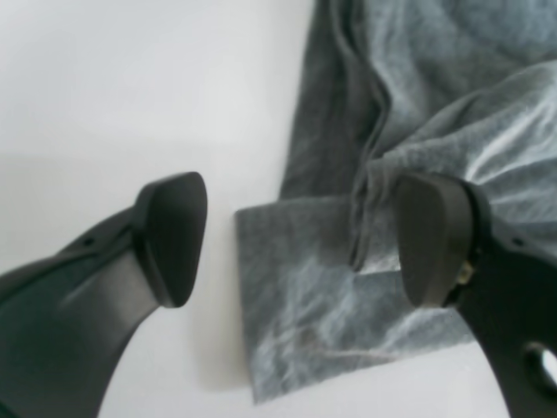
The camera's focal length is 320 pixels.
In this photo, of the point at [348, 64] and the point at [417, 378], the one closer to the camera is the point at [348, 64].
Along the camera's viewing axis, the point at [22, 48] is 0.111 m out.
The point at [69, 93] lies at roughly 0.115 m from the camera.
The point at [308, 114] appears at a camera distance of 0.129 m.
